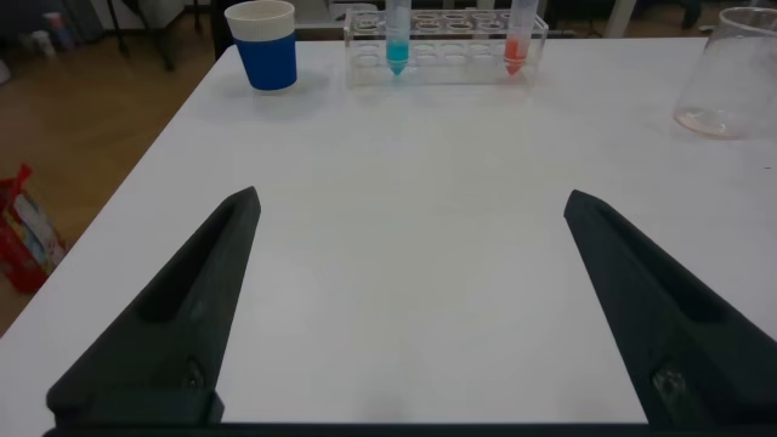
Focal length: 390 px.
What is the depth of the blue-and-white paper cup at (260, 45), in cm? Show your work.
Physical size: about 6.3 cm
Edges: (237, 46), (294, 44)
Size in the image = sqrt((294 - 237)^2 + (46 - 44)^2) = 57 px
Depth = focal length * physical size / size in the image = 390 * 6.3 / 57 = 43.1 cm
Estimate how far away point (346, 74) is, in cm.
48.6
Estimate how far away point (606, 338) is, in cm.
24.5
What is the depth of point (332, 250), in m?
0.30
